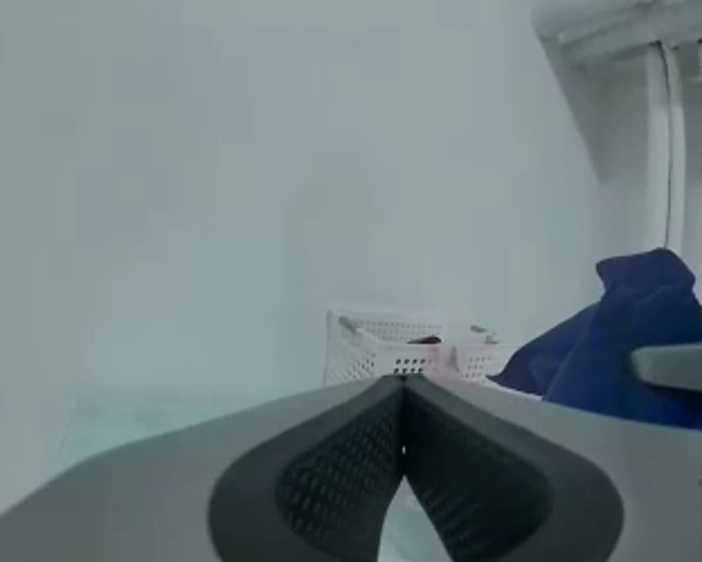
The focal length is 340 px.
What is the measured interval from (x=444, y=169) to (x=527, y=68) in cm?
52.3

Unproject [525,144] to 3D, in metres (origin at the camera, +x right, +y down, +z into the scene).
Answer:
(0.539, -0.411, 0.904)

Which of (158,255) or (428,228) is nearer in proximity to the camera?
(158,255)

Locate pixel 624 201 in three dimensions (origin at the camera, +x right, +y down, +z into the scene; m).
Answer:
(1.044, -0.268, 1.027)

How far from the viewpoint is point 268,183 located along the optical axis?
0.65 metres

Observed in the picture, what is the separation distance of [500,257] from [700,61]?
36.77 inches

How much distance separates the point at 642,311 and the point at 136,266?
0.70m

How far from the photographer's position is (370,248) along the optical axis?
2.498ft

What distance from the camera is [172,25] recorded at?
0.51 meters

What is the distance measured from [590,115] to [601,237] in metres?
0.50

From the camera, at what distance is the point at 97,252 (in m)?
0.55

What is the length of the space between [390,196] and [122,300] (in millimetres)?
584

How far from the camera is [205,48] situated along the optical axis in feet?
1.79

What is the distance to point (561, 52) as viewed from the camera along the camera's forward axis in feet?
3.01

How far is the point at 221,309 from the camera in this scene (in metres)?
0.66

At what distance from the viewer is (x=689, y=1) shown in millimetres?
471

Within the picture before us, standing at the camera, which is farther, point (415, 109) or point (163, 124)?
point (415, 109)

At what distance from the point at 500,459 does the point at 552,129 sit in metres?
1.22

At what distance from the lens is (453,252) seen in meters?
0.86

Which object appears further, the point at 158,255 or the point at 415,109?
the point at 415,109

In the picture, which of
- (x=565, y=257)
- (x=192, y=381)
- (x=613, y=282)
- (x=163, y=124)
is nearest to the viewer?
(x=613, y=282)

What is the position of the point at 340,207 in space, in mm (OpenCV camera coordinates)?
(-24, -156, 720)

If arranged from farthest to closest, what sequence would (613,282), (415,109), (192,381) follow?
(415,109), (192,381), (613,282)
